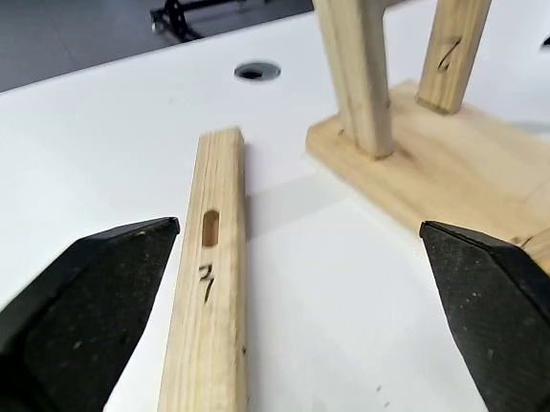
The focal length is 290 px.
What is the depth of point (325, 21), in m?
0.181
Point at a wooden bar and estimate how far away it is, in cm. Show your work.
Pixel: (462, 10)
Edge pixels: (434, 20), (480, 34)
Size in the image = √((480 - 434)² + (34 - 20)²) = 48 px
Actual size ≈ 3.8 cm
Distance = focal length × actual size / size in the image = 290 × 3.8 / 48 = 23.0 cm
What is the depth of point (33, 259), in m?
0.193
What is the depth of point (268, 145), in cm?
27.3
